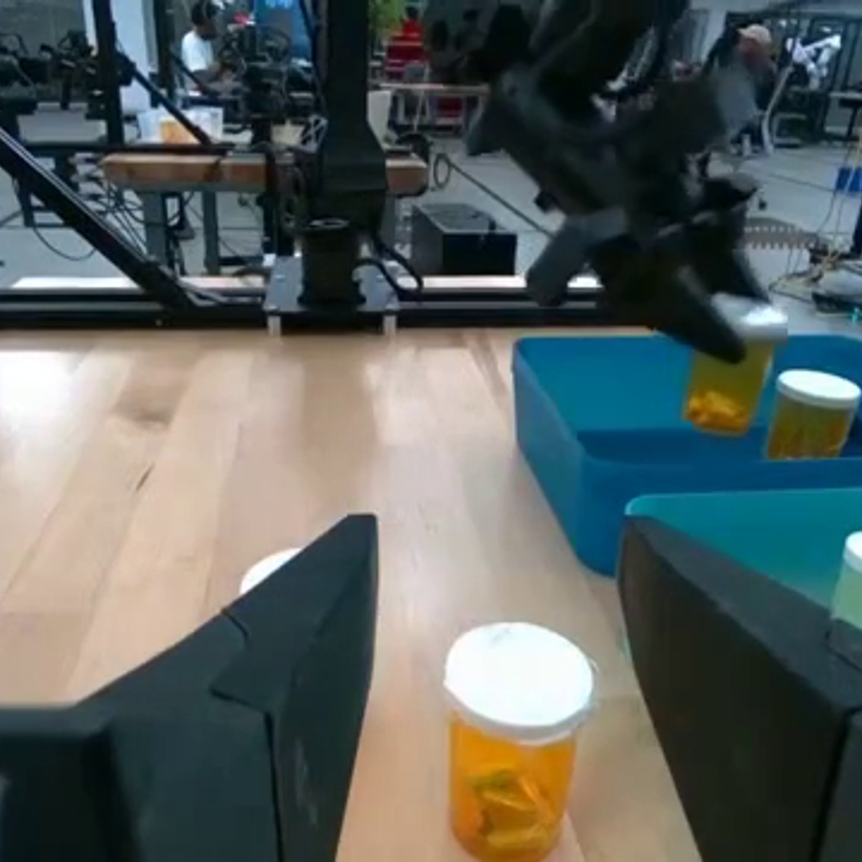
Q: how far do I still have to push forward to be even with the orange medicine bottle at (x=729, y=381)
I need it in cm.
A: 31.0 centimetres
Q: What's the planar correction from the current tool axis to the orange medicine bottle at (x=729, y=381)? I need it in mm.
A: 157 millimetres to the right, 67 millimetres down
